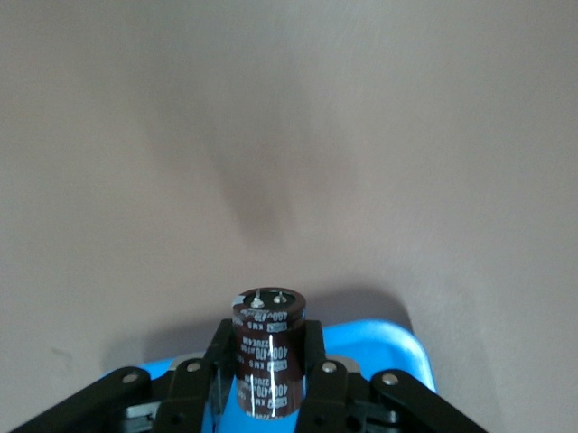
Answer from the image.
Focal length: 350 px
Question: Estimate depth: pixel [32, 98]. Report lengths in m. No need to be exact. Number only.
Answer: 0.27

Question: Find the depth of the electrolytic capacitor. Report lengths in m. No need to be exact. Number only. Write N/A for anything that's not in the picture.
Answer: 0.13

